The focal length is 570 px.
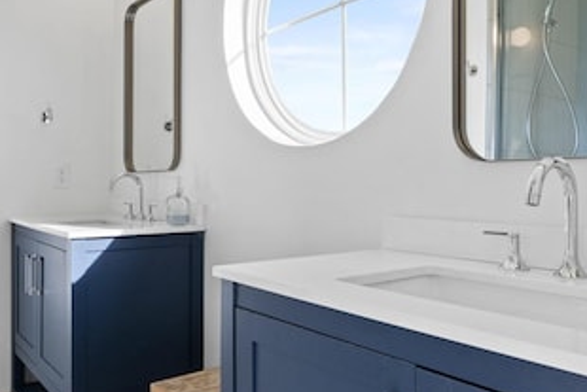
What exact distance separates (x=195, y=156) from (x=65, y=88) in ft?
3.19

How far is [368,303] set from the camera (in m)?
0.91

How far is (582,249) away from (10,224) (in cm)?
243

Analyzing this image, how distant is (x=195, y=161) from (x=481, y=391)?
1724 mm

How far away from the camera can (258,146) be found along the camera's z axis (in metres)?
2.00

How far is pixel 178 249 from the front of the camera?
2.18 m

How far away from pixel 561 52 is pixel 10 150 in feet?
7.84

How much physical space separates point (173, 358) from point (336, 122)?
1084mm

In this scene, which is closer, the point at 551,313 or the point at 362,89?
the point at 551,313

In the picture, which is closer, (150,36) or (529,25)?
(529,25)

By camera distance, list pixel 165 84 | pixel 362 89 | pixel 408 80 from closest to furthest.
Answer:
pixel 408 80
pixel 362 89
pixel 165 84

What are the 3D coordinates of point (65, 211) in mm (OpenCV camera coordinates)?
(-1175, 77, 2831)

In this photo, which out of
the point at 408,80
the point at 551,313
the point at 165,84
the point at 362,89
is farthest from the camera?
the point at 165,84

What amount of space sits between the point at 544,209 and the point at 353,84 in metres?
0.88

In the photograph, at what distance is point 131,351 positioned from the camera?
2.05 meters

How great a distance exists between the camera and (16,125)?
265 centimetres

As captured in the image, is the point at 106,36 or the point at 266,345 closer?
the point at 266,345

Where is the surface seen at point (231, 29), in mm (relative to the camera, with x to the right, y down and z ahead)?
(-243, -644, 2163)

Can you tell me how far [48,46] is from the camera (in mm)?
2744

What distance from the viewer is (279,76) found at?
221cm

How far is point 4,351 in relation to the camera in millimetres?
2637

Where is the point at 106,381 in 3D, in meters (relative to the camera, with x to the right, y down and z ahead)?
(-0.67, 0.66, 1.98)

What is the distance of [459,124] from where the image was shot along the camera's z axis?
139 cm
